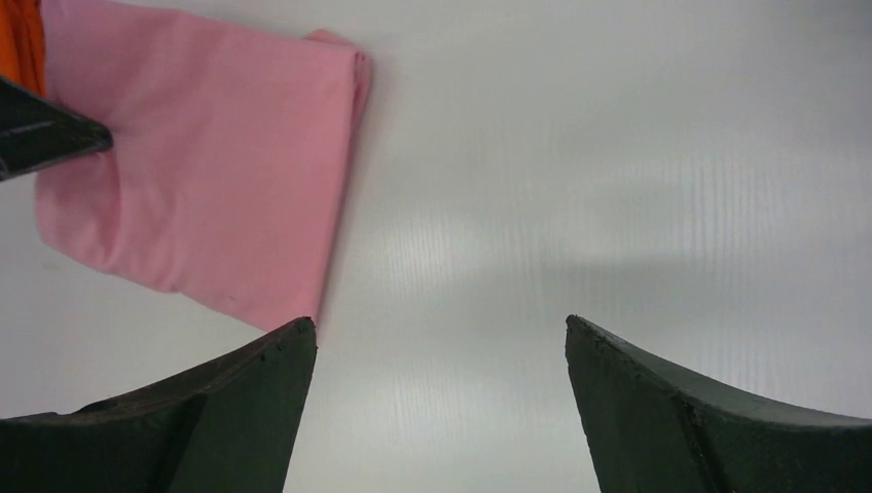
- Is the pink cloth at (194, 213) located on the left relative to the gripper in this image?
- Yes
- Determine the axial distance between the fingertips and the pink cloth at (194, 213). (in inches)
- 6.9 in
